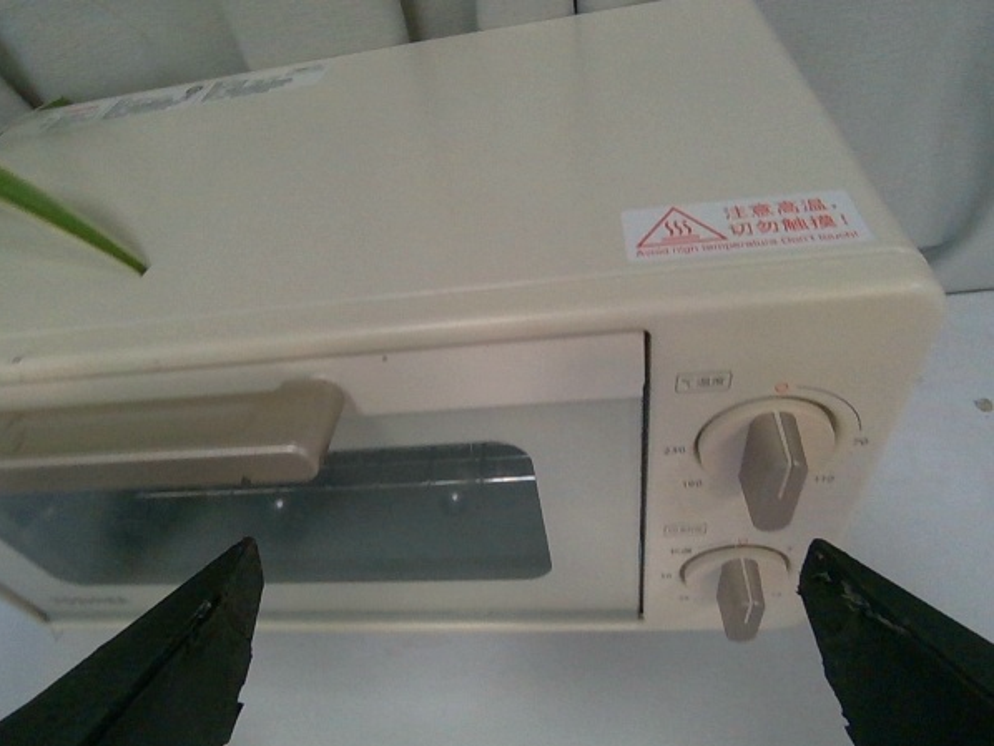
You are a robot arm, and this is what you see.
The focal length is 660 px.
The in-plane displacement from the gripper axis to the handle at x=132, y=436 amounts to 9.3 centimeters to the left and 2.1 centimeters down.
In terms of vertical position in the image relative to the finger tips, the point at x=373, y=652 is further down.
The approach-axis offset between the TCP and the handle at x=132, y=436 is 6.6 centimeters.
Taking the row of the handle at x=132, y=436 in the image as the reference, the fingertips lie below it.
